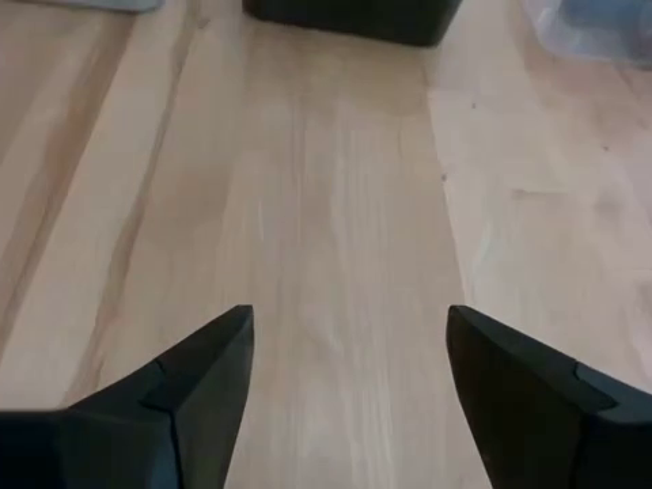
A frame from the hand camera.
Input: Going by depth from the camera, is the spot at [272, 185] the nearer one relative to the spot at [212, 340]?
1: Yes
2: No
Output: 2
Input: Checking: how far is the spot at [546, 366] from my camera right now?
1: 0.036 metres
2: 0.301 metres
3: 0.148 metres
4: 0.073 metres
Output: 4
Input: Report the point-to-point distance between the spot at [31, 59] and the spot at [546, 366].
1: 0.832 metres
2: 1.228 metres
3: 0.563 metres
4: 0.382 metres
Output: 4
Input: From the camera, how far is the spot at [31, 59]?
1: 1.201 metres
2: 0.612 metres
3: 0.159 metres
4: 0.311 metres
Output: 4
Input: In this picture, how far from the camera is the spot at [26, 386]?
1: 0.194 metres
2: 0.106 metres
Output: 1
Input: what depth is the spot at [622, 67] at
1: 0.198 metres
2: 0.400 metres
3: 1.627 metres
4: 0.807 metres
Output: 2
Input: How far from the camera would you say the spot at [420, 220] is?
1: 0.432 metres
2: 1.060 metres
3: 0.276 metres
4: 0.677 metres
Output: 3
